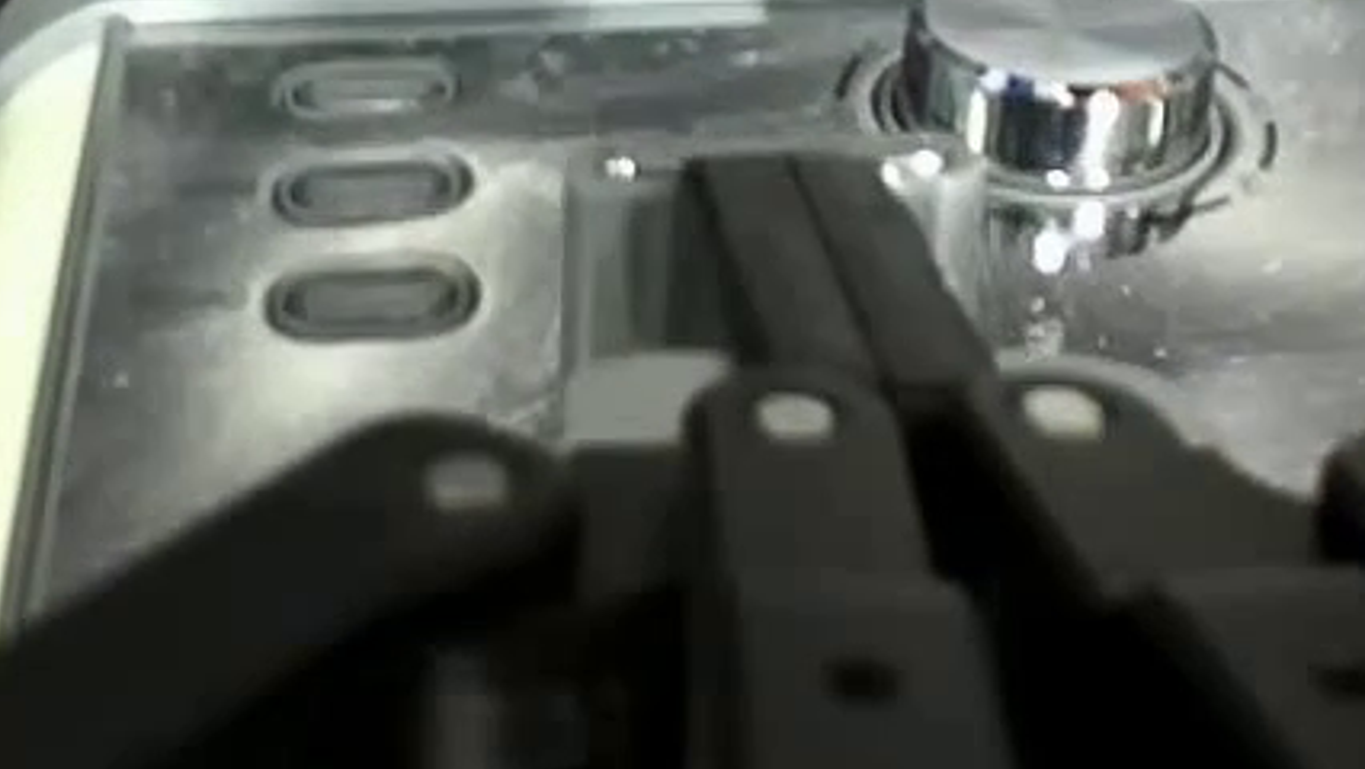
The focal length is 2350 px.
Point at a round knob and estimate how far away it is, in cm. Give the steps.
Pixel: (1052, 65)
Edges: (904, 35), (1209, 111)
Size in the image = √((1209 - 904)² + (111 - 35)²) = 314 px
Actual size ≈ 2.7 cm
Depth = focal length × actual size / size in the image = 2350 × 2.7 / 314 = 20.2 cm
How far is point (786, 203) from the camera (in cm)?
15.9
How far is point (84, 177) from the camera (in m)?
0.220
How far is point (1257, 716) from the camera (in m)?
0.095
